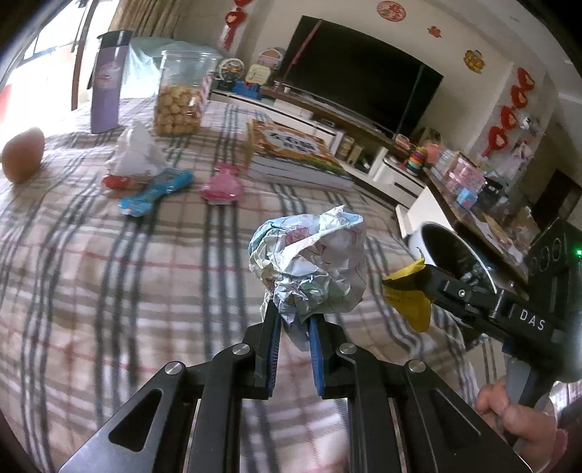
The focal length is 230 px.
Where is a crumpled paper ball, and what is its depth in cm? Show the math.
Location: (309, 262)
Edge pixels: (265, 289), (364, 270)
Span in pixels = sqrt((364 - 265)**2 + (289 - 270)**2) = 101 px
Physical span ~ 5.0 cm
Distance = focal length * physical span / span in pixels = 230 * 5.0 / 101 = 11.4 cm
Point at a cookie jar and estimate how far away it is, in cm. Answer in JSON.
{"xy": [180, 95], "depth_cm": 27.1}
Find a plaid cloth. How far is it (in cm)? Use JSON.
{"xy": [109, 277], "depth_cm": 12.9}
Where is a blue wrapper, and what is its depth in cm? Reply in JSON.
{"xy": [156, 191], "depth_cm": 19.5}
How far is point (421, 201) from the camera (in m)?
1.285
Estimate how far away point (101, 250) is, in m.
0.137
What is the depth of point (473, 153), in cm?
141.4
